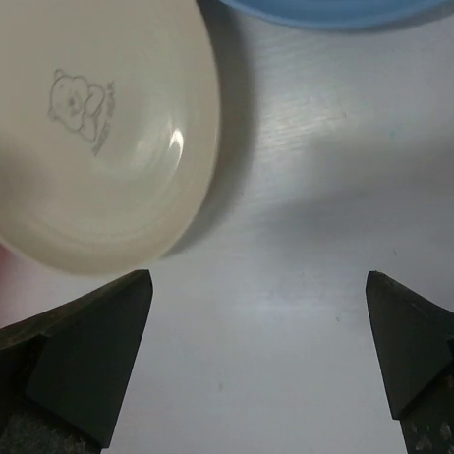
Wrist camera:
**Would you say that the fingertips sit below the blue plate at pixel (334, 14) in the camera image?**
Yes.

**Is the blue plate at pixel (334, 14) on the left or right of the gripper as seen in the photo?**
Right.

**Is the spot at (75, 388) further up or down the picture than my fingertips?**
Down.

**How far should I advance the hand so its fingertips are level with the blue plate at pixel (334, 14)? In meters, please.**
0.092 m.

